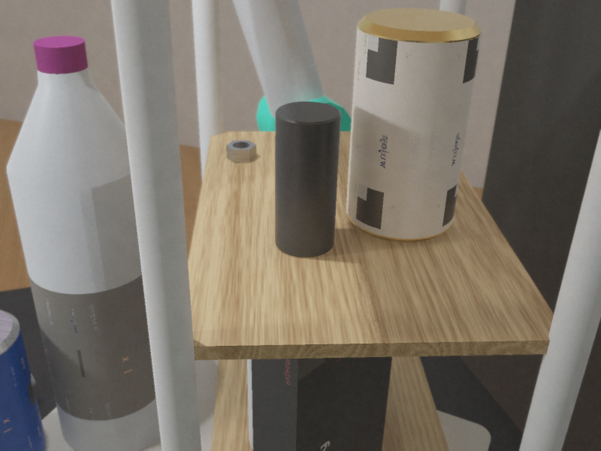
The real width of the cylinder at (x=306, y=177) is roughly 3.3 centimetres.
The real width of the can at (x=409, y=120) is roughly 6.3 centimetres.
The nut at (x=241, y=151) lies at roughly 48.1 centimetres from the camera.
